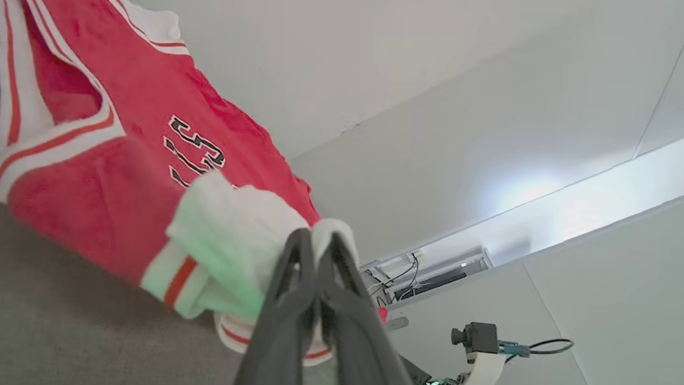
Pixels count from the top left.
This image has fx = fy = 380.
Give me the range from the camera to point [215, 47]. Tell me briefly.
About 24.1 inches.
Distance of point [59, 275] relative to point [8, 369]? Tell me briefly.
Just about 1.6 inches.
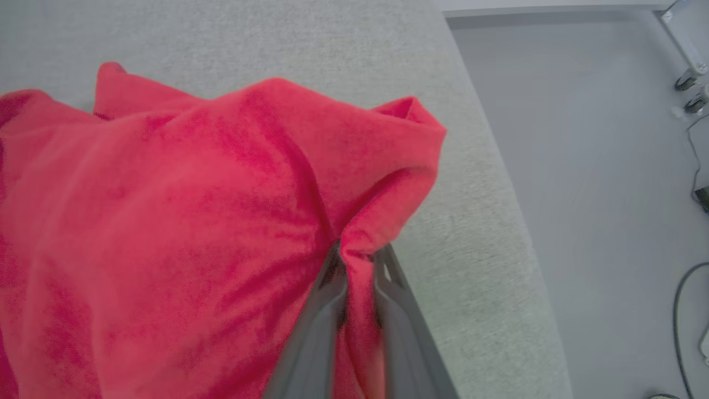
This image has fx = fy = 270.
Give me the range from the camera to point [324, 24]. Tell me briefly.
About 9.0 inches.
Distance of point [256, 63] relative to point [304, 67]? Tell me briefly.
Just about 1.5 inches.
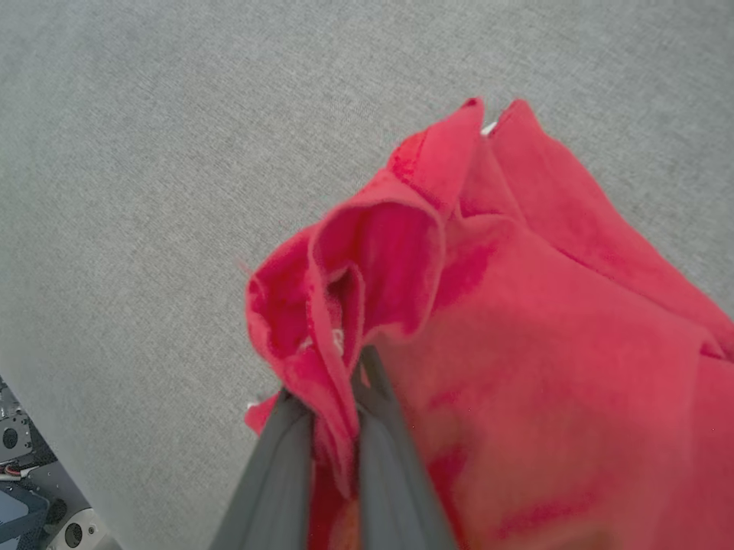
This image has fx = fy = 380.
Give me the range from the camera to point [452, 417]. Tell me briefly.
About 5.7 inches.
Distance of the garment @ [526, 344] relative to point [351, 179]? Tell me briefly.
Just about 3.9 inches.
